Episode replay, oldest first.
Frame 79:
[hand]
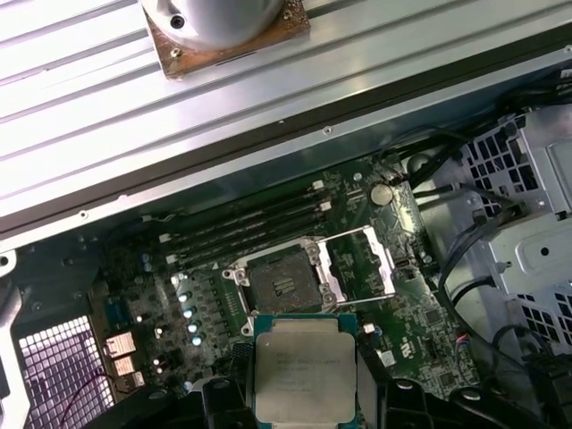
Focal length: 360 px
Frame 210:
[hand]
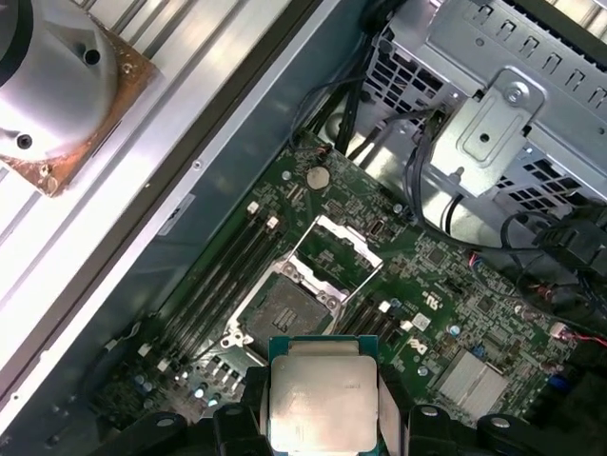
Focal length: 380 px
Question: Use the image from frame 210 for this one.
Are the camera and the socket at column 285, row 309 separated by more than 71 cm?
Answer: Nope

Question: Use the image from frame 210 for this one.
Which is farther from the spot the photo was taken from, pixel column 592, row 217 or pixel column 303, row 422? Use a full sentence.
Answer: Of pixel column 592, row 217 and pixel column 303, row 422, the camera is farther from pixel column 592, row 217.

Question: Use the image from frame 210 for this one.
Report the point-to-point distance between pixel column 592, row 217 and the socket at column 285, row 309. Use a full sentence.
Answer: Pixel column 592, row 217 and the socket at column 285, row 309 are 23.5 cm apart.

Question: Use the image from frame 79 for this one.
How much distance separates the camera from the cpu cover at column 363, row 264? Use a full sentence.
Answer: From where the picture was taken, the cpu cover at column 363, row 264 is about 33.2 cm away.

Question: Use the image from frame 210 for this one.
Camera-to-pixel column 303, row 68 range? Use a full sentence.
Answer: Measured from the camera, pixel column 303, row 68 is 22.7 cm away.

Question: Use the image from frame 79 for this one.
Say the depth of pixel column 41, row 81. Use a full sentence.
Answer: From the lens, pixel column 41, row 81 is about 36.2 cm away.

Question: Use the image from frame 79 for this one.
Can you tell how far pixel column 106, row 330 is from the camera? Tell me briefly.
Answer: Pixel column 106, row 330 is at a depth of 31.3 cm.

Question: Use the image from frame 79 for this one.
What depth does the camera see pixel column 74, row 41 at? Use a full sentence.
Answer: Measured from the camera, pixel column 74, row 41 is 36.6 cm away.

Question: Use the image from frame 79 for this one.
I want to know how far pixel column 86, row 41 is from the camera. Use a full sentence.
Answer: The camera is separated from pixel column 86, row 41 by 36.6 cm.

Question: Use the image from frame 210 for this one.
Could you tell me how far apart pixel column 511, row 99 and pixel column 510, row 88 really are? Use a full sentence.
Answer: Between pixel column 511, row 99 and pixel column 510, row 88, the distance is 0.7 cm.

